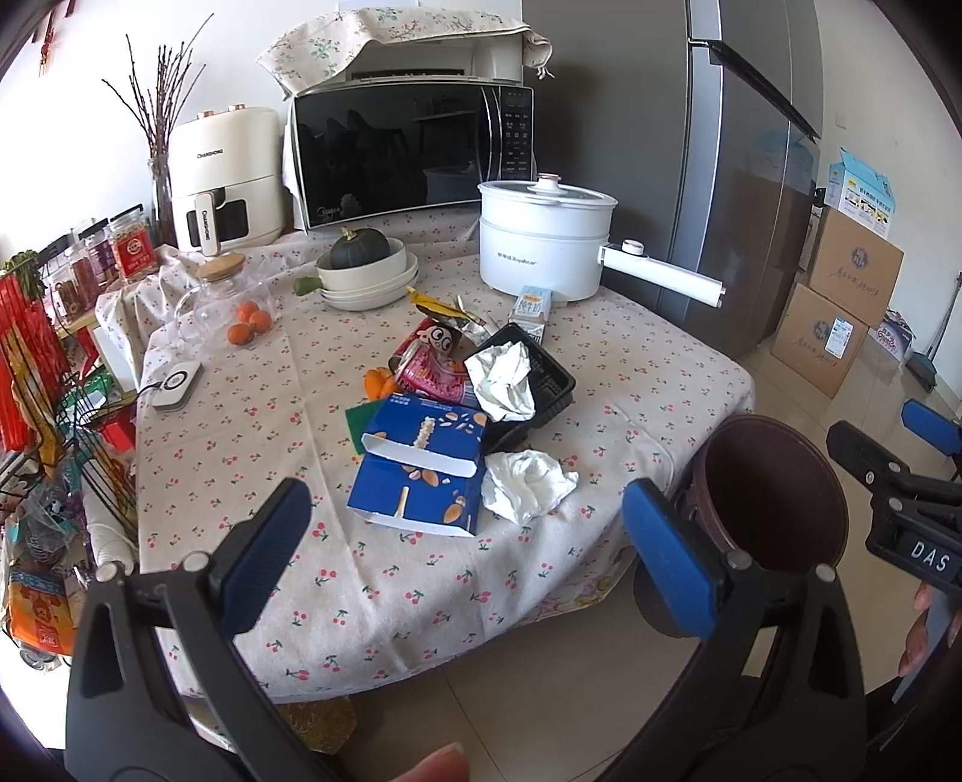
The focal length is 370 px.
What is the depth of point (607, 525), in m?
0.277
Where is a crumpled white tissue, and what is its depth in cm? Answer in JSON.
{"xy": [526, 483], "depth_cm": 29.0}
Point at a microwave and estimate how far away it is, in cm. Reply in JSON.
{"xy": [409, 151], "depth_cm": 55.7}
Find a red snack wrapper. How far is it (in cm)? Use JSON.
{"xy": [431, 361], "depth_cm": 33.8}
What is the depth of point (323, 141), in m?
0.478
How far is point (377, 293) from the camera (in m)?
0.535
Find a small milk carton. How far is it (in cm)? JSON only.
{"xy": [533, 313], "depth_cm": 47.9}
